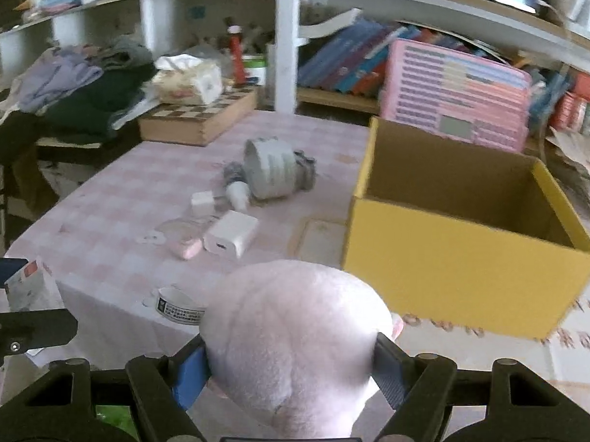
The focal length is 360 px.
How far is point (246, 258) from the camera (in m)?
0.393
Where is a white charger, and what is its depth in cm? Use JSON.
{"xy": [231, 232], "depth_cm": 38.6}
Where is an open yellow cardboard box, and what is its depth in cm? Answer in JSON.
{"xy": [466, 265], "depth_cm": 28.0}
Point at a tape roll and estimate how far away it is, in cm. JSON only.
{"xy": [272, 168], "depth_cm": 43.2}
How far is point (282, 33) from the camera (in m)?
0.656
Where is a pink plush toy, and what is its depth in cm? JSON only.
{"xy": [297, 337], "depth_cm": 10.7}
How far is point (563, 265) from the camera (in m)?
0.249
